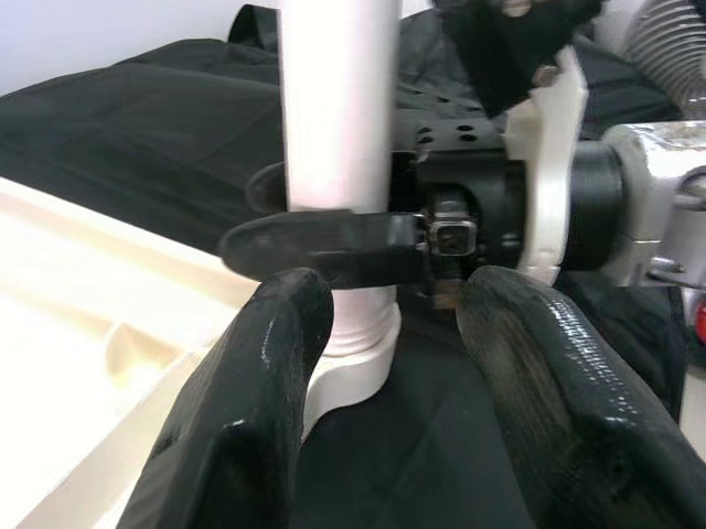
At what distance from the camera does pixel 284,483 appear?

~65 millimeters

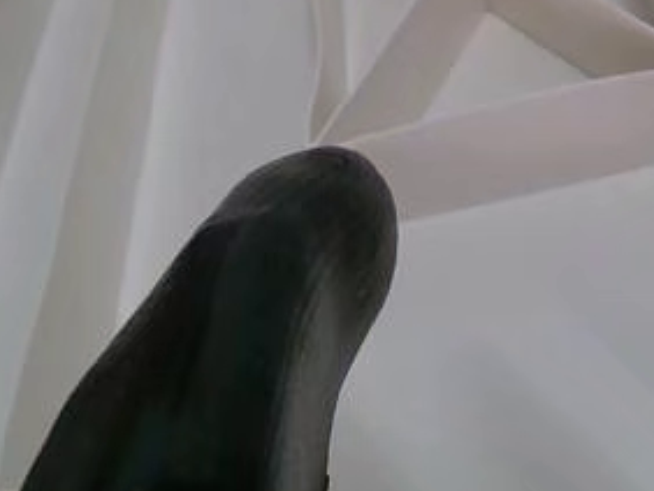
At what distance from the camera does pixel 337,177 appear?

~90 millimeters

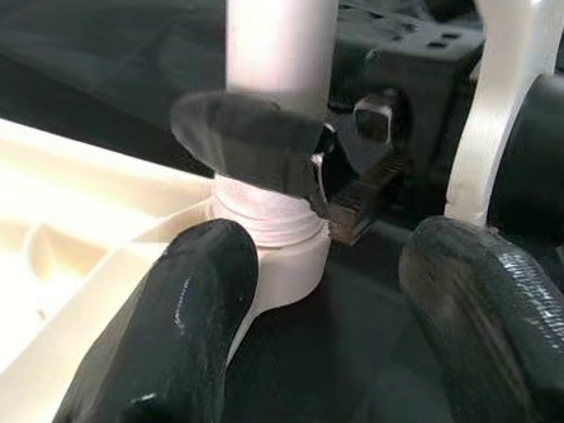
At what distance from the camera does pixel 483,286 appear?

~70 millimeters

